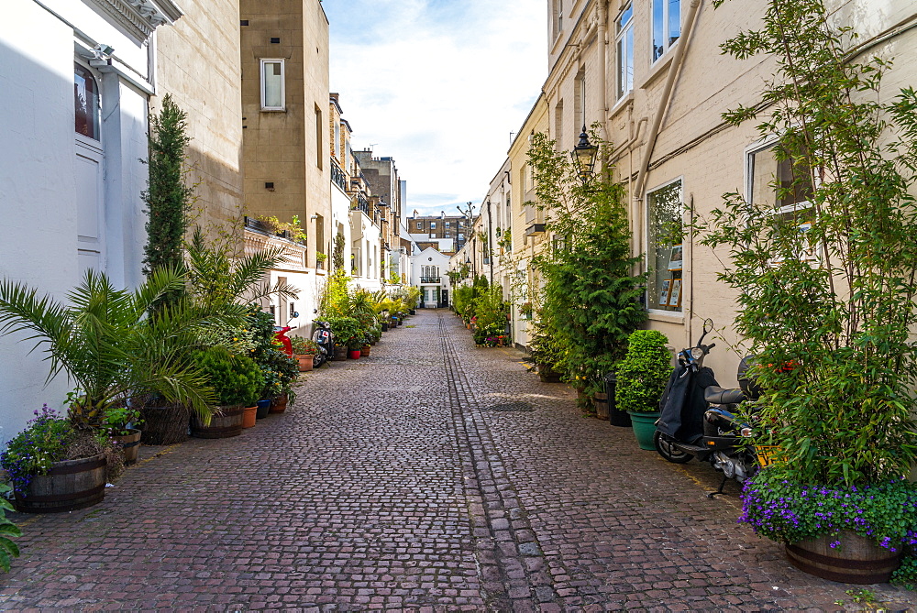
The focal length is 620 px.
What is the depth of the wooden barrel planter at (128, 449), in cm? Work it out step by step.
Endpoints: (126, 428), (126, 465)
True size ≈ 37.3 cm
Apparent size = 465 - 428 = 37 px
Distance from the camera = focal length * true size / apparent size = 620 * 37.3 / 37 = 625.0 cm
